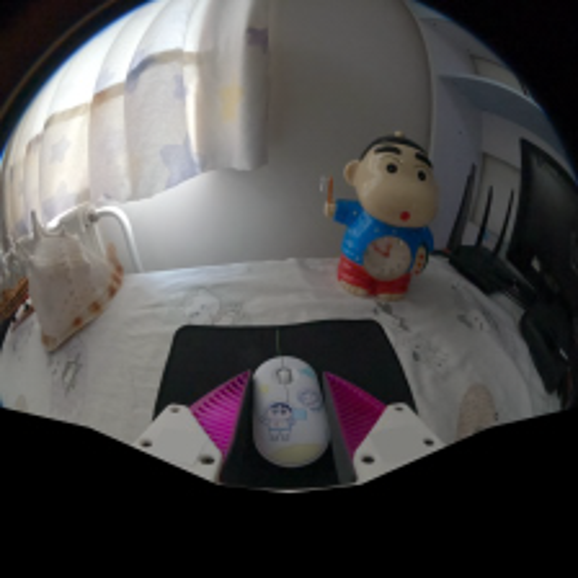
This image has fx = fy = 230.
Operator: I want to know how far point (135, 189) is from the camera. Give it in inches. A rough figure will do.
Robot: 13 inches
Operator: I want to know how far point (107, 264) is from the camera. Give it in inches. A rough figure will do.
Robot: 11 inches
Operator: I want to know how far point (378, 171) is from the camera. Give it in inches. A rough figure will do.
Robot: 8 inches
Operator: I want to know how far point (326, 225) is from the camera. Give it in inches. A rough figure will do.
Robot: 24 inches
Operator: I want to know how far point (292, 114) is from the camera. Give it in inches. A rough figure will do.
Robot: 16 inches
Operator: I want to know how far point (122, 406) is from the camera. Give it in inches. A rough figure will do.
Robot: 6 inches
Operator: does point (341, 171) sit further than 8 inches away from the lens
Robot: Yes
